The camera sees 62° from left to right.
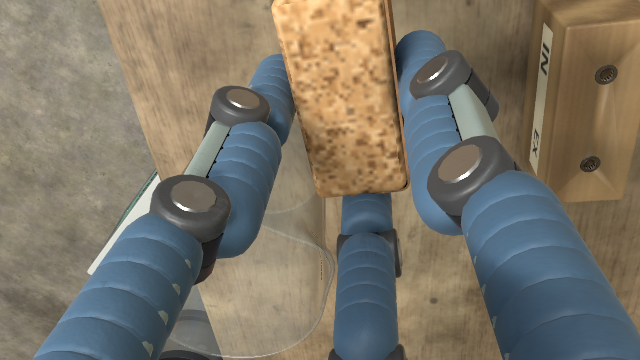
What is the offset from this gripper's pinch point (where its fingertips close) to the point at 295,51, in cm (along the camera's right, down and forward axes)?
(-1.7, -1.5, -2.8)

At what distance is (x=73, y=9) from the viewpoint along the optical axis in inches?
50.60

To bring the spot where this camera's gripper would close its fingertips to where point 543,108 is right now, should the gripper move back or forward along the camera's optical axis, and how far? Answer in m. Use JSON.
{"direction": "forward", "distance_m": 0.174}

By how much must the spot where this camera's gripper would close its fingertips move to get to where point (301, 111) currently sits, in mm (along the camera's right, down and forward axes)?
(-16, 0, -18)

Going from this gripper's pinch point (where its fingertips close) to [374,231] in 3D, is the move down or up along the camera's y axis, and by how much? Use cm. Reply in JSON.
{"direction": "down", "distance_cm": 3.4}

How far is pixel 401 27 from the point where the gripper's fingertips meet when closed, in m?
0.223

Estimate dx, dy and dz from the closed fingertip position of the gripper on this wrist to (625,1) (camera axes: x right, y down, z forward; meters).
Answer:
(0.167, -0.085, 0.145)

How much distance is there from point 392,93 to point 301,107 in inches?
0.98

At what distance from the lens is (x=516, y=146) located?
0.411 meters

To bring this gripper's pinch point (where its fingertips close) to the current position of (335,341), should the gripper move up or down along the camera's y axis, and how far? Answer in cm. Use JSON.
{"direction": "down", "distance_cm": 5.7}

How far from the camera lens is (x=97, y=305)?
7.8 centimetres

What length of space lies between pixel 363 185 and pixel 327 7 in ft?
0.177

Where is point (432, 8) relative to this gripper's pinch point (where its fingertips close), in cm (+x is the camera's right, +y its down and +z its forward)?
(6.5, -9.6, 19.2)

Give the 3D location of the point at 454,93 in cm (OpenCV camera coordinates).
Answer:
(3.0, -1.9, 12.0)

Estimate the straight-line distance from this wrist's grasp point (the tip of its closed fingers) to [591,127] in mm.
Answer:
218

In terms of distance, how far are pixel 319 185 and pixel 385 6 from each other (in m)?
0.056

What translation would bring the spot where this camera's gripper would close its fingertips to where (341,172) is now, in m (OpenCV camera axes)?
(-0.004, 0.016, -0.008)

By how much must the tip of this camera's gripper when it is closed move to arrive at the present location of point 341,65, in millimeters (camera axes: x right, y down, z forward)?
(-5, -11, -27)

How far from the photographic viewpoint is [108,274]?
0.084 m

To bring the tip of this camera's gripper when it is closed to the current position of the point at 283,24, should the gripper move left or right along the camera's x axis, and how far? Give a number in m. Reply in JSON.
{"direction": "left", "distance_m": 0.020}
